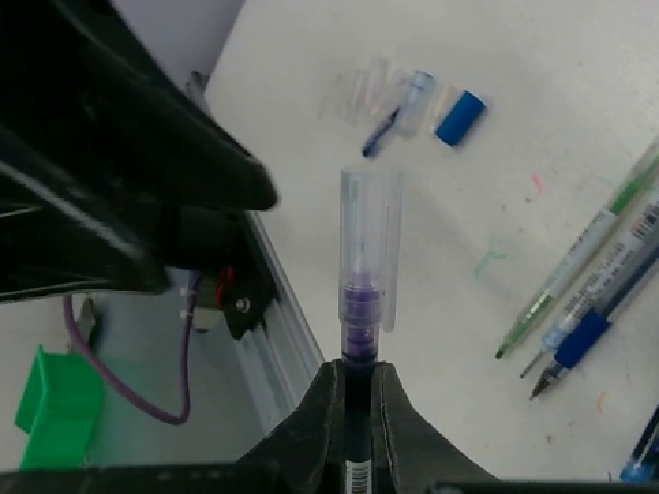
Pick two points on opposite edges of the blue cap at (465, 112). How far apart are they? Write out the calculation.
Actual size ≈ 3.1 cm
Edges: (444, 141), (477, 97)
Size in the image = sqrt((477 - 444)^2 + (141 - 97)^2) = 55 px
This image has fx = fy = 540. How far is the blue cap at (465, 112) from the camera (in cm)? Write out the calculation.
Depth = focal length * actual size / size in the image = 540 * 3.1 / 55 = 30.4 cm
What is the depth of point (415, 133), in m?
0.36
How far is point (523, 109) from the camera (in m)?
0.30
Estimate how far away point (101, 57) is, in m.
0.14
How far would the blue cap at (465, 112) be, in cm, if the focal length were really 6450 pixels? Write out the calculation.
Depth = focal length * actual size / size in the image = 6450 * 3.1 / 55 = 363.5 cm
